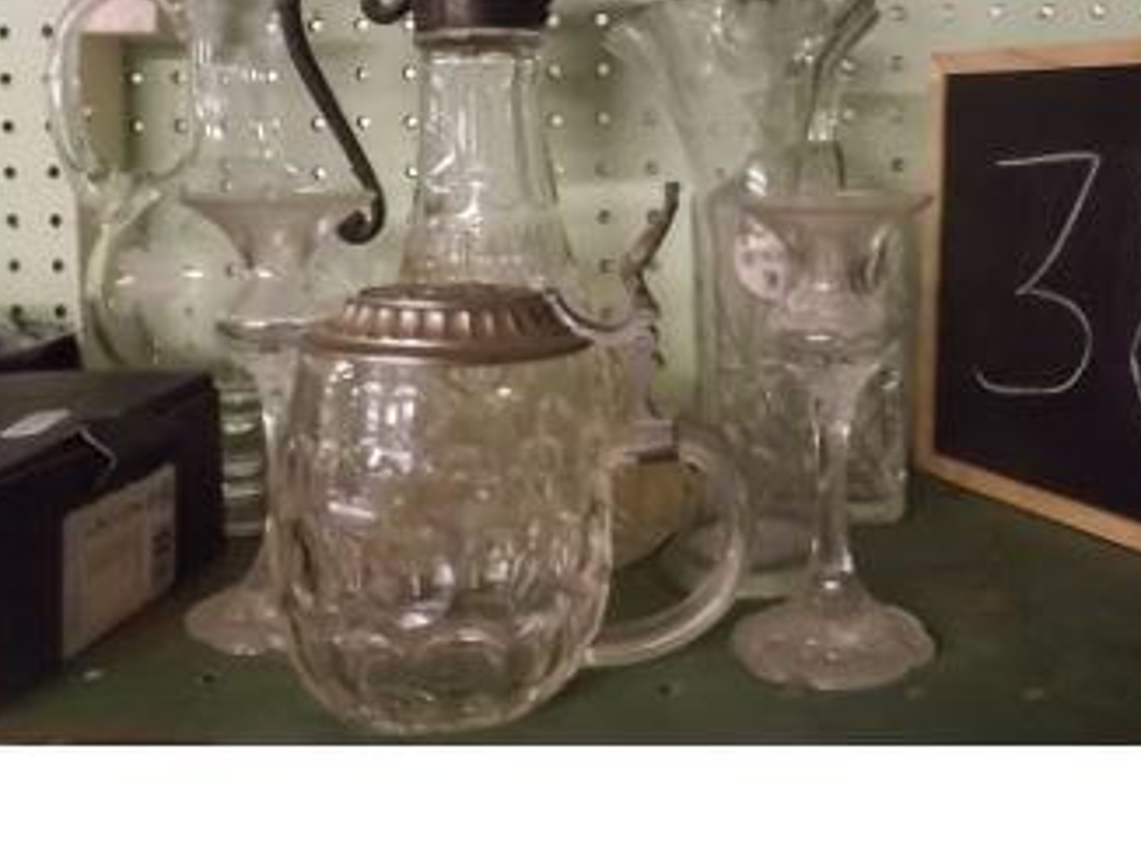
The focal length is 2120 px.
(1) Of the two, the silver plated lid @ x=449, y=323 and the glass decanter @ x=474, y=120, which one is farther back?
Solution: The glass decanter.
(2) Give me the direct distance from the glass decanter @ x=474, y=120 to the silver plated lid @ x=449, y=323. Use inches. Round it.
Solution: 8 in.
(3) length the silver plated lid @ x=449, y=323 please
Use inches. Round it.
Solution: 3 in.
